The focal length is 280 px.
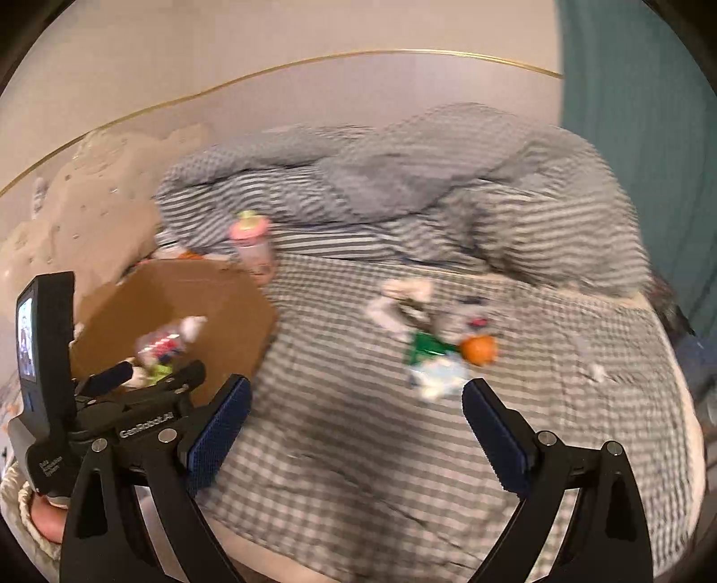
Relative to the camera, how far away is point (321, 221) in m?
0.594

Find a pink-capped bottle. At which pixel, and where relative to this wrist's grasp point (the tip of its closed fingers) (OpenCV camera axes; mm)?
[252, 244], offset (-215, -150, 392)

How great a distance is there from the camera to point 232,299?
1.141 ft

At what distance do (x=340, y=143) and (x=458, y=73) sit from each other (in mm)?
808

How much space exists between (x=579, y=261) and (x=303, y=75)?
1.454 metres

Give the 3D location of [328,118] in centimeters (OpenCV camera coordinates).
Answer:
(-15.9, -94.2, 120.2)

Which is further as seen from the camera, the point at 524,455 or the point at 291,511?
the point at 291,511

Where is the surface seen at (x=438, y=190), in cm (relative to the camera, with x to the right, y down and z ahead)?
(15.2, -20.9, 48.0)

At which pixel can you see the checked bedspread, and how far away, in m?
[358, 448], 0.308 m

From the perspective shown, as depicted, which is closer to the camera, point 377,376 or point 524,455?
point 524,455

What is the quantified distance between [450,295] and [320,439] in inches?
13.57

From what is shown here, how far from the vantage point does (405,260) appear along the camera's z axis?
60.1 centimetres

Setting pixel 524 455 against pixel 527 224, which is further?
pixel 527 224

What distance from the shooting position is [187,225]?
0.627m

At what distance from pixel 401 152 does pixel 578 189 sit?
37.4cm

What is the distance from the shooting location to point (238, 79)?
3.648ft

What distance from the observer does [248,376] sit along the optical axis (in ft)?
1.155

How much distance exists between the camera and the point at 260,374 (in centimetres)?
40.0

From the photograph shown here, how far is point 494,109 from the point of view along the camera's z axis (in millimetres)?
424
